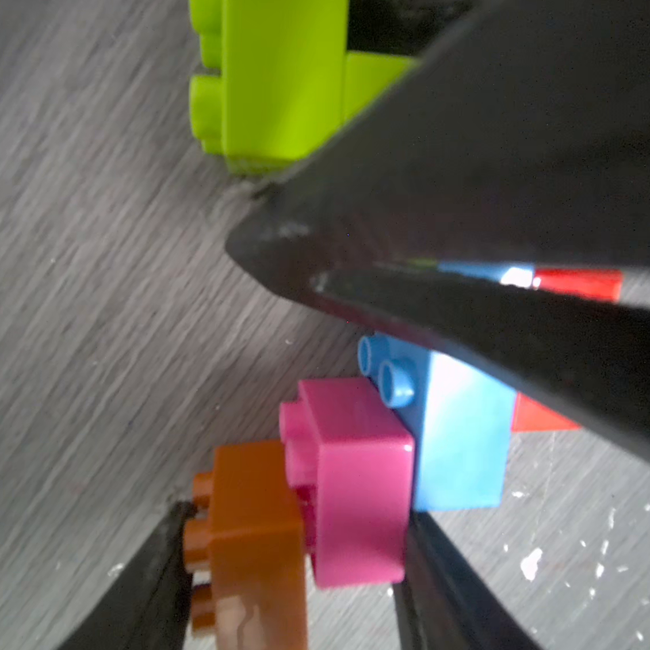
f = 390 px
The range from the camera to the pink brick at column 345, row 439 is 77mm.
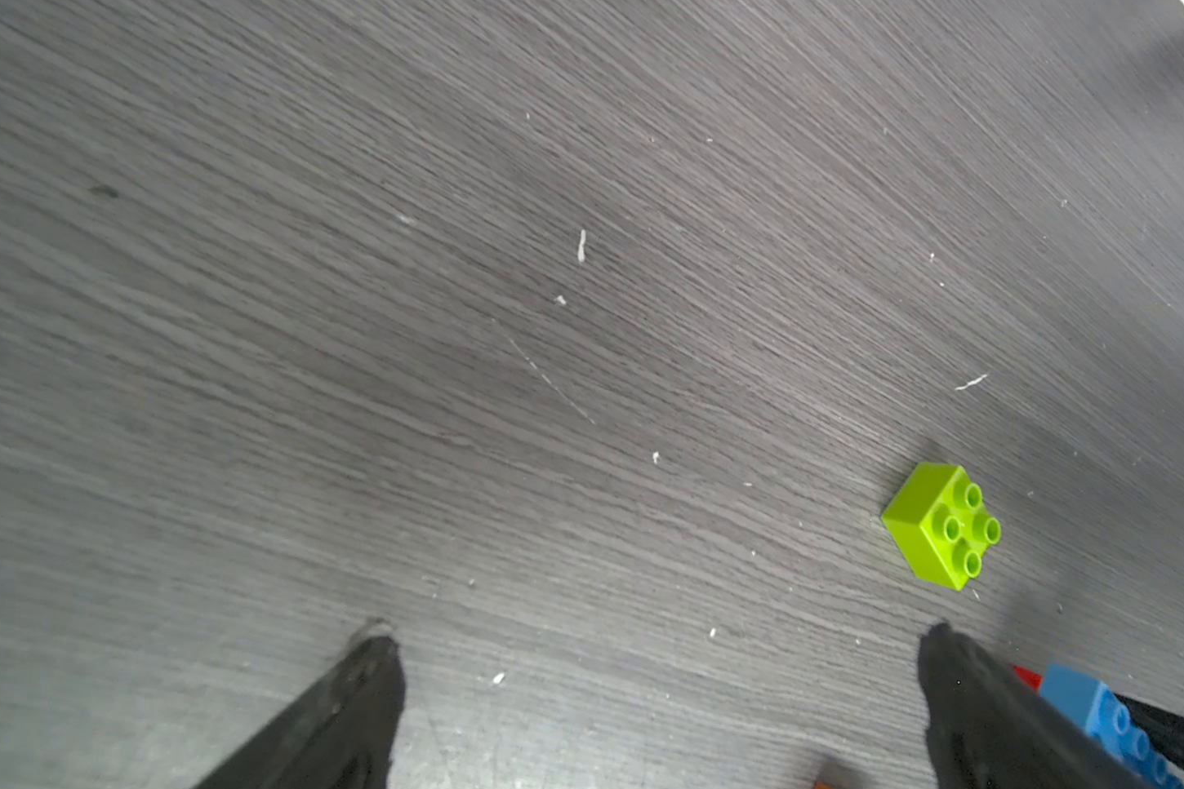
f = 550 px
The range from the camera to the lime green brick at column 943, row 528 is 197mm.
